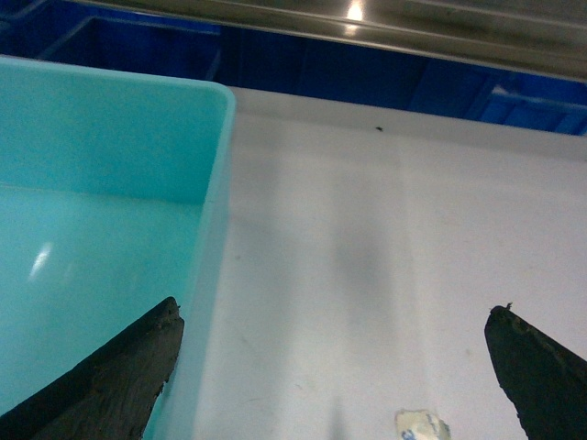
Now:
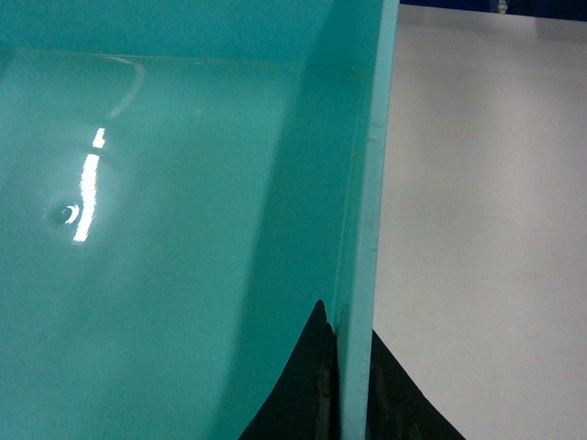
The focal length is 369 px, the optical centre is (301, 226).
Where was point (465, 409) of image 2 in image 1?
out of view
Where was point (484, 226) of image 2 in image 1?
[265, 280]
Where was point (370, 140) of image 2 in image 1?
moved
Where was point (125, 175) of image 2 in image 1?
out of view
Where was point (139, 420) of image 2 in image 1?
out of view
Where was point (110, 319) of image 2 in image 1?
out of view
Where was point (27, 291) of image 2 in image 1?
out of view
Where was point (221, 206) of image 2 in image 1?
out of view
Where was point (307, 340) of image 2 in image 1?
on the gripper
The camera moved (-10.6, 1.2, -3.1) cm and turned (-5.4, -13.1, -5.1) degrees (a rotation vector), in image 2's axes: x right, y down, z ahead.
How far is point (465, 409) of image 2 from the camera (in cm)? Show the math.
In image 1: out of view, so can't triangulate
Depth ≈ 21.5 cm
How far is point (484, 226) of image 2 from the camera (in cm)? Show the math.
In image 1: (265, 280)
Lens distortion: small
Corrected for the turn = (265, 280) rotated by (5.4, 13.1, 5.1) degrees = (347, 245)
Parallax in x = 347 − 484 = -137 px
Pixels from centre = 347 − 301 = 46 px
Depth = (focal length × move right − pixels from centre × move ahead) ÷ parallax = (369 × (-10.6) − 46 × (-3.1)) ÷ (-137) = (-3911.4 − (-142.6)) ÷ (-137) = -3768.8 ÷ (-137) = 27.5 cm
